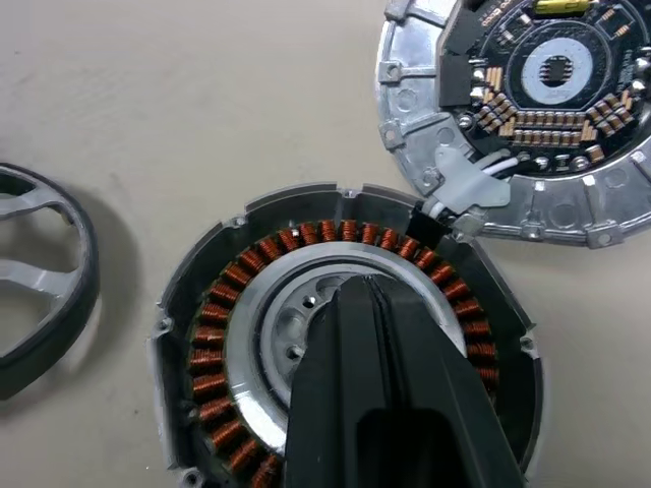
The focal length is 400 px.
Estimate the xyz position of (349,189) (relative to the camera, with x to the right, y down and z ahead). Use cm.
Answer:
(0.9, -1.6, 12.3)

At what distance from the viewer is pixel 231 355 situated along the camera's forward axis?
0.096m

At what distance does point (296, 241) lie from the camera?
0.386ft

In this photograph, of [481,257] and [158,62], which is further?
[158,62]

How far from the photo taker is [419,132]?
0.116 metres

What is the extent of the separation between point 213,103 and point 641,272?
182 millimetres

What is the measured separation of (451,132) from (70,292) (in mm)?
114

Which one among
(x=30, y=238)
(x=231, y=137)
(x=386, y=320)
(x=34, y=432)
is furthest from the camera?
(x=231, y=137)

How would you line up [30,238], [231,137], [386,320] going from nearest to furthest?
[386,320] < [30,238] < [231,137]

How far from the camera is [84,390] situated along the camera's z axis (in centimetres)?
11.0

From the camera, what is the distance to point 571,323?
13.2cm

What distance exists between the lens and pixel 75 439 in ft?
0.340

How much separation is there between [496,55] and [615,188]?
4.7cm

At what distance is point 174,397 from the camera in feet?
0.293

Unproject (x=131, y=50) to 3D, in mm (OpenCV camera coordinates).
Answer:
(-90, -93, 191)

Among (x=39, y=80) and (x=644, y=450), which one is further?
(x=39, y=80)

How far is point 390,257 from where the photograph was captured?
11.5 centimetres

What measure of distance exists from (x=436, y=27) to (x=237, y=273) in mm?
86

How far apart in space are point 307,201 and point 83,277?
67mm

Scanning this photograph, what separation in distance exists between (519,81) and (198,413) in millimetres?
117

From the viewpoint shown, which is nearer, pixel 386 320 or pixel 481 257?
pixel 386 320

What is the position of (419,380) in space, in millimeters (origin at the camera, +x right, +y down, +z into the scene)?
(16, 21, 62)

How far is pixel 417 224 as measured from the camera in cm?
12.1
